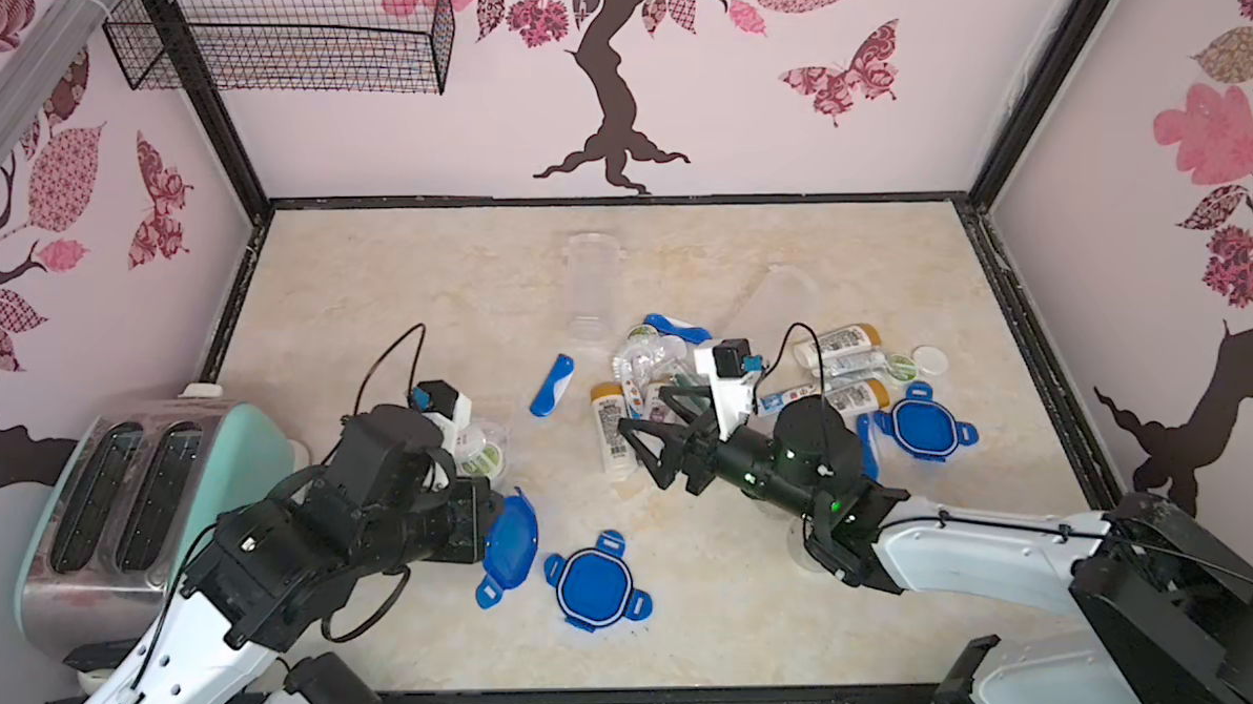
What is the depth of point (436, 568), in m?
0.616
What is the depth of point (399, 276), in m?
1.151
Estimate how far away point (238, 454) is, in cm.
76.5
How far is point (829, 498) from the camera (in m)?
0.653
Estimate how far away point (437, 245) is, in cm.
119.1
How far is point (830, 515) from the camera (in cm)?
66.7
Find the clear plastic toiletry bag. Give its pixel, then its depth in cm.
(645, 357), 102.0 cm
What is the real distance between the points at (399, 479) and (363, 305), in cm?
62.2
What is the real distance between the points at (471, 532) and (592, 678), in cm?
30.3
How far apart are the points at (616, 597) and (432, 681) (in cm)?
21.1
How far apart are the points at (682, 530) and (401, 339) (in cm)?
50.6
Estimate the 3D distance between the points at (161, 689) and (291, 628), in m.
0.075
